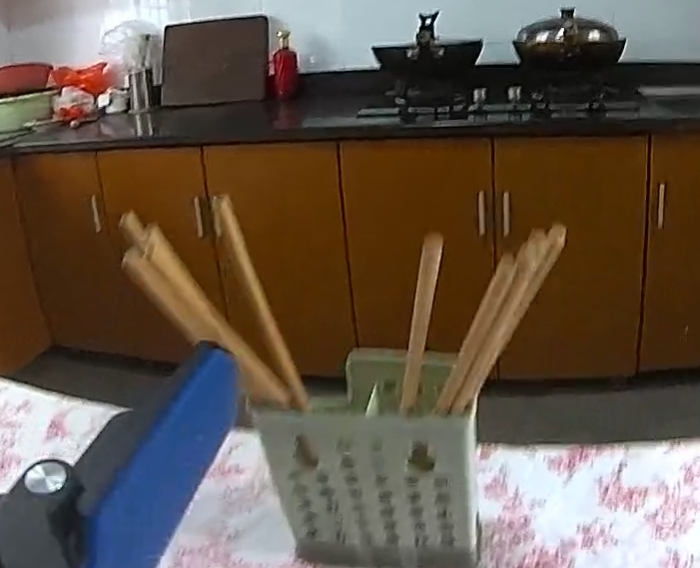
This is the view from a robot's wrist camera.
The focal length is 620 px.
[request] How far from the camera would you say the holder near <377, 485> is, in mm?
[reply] The camera sees the holder near <377, 485> at a depth of 358 millimeters.
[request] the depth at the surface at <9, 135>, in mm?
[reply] Along the camera's viewing axis, the surface at <9, 135> is 1898 millimeters out.
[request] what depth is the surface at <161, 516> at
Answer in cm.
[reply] Measured from the camera, the surface at <161, 516> is 9.4 centimeters away.
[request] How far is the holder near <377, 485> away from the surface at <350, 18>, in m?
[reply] The segment joining the holder near <377, 485> and the surface at <350, 18> has a length of 1.792 meters.
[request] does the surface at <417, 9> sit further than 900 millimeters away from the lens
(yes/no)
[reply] Yes
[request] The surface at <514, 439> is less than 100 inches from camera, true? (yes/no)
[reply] Yes
